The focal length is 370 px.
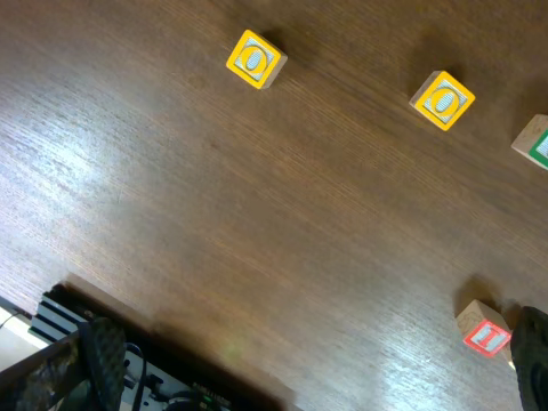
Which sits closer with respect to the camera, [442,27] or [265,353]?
[442,27]

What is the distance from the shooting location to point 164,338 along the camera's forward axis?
0.407 meters

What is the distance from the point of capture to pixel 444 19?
25.7 centimetres

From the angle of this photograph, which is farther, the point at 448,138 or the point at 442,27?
the point at 448,138

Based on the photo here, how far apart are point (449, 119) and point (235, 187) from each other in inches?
7.23

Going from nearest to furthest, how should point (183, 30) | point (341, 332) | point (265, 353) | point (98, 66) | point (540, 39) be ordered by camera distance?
point (540, 39), point (183, 30), point (98, 66), point (341, 332), point (265, 353)

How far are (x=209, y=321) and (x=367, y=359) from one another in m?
0.165

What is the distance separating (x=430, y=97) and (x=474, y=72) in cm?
5.1

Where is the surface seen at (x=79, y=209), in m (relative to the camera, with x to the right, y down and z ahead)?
(-0.189, 0.004, 0.379)

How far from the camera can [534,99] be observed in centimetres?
26.0

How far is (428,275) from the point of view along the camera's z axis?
0.323m

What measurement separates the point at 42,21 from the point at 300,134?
9.27 inches

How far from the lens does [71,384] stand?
0.240 ft

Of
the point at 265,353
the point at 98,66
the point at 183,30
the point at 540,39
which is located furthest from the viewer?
the point at 265,353

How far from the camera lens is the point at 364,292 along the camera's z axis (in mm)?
342

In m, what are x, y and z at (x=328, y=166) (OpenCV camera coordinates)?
(0.046, -0.033, 0.310)

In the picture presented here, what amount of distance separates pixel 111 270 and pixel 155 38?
9.08 inches

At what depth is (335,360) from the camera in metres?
0.374

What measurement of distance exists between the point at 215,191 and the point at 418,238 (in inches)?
7.27

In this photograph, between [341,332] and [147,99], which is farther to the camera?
[341,332]

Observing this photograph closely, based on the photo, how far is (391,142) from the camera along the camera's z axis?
0.961ft

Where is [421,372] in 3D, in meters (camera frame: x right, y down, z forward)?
(0.148, 0.167, 0.357)

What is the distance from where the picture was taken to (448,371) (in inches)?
13.80
